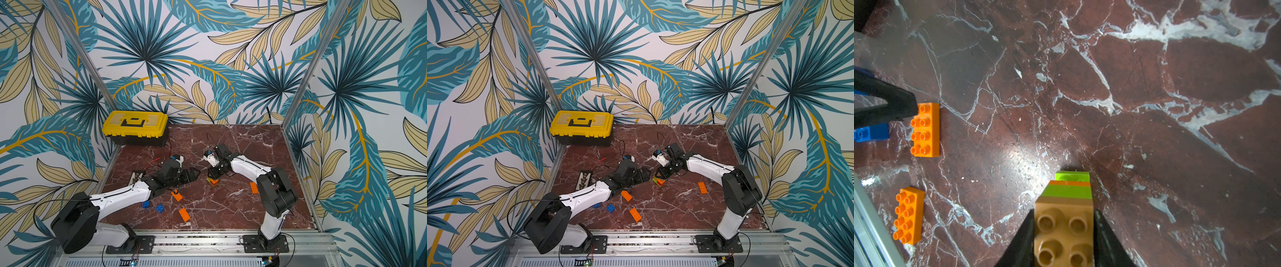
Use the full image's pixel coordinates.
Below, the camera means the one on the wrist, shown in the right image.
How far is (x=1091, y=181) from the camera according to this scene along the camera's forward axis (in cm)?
14.3

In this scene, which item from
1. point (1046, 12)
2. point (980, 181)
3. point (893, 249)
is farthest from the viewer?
point (893, 249)

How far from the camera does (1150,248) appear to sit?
130mm

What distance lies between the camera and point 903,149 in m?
0.213

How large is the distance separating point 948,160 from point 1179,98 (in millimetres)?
260

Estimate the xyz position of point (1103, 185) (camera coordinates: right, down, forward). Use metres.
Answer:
(0.037, 0.047, 0.141)

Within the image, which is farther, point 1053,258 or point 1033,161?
point 1033,161

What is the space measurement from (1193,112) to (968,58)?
24.0cm

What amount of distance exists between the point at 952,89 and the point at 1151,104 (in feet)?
0.741

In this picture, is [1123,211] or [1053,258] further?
[1123,211]

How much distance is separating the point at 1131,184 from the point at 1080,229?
0.249 feet

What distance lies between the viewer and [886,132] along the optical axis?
0.221 metres

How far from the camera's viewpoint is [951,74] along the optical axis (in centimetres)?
19.0

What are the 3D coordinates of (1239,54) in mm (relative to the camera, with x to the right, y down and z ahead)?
(134, -54, 114)

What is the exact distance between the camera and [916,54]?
0.207 m

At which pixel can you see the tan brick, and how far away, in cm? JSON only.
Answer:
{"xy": [1063, 231], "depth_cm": 7.9}

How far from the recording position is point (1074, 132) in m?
0.148

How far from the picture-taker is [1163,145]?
0.418ft
